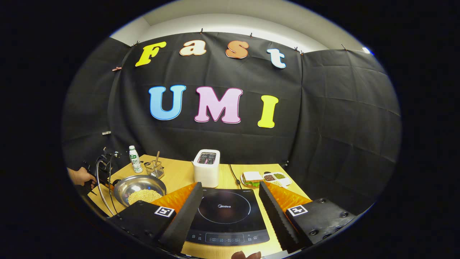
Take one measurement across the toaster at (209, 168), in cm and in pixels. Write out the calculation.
True size: about 12.4 cm
Edge pixels: (193, 168), (219, 169)
Size in the image = sqrt((219 - 193)^2 + (169 - 168)^2) = 26 px
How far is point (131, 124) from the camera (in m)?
0.75
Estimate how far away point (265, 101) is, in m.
0.94
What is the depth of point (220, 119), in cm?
93.3
